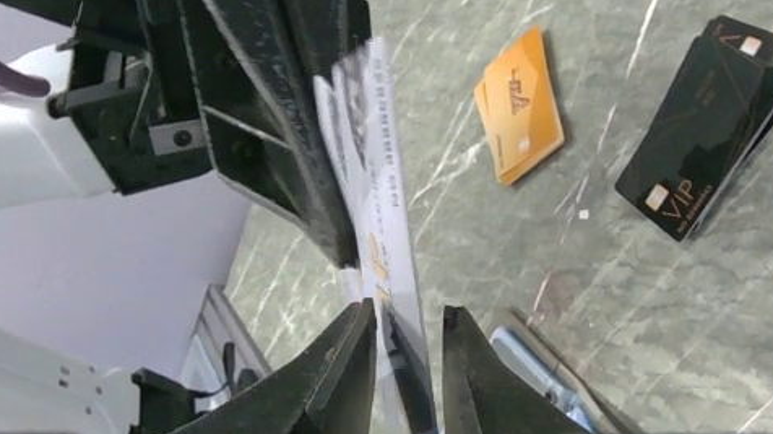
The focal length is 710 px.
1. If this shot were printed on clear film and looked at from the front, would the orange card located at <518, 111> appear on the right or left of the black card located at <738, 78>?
left
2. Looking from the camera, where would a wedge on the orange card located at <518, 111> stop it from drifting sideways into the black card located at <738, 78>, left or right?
right
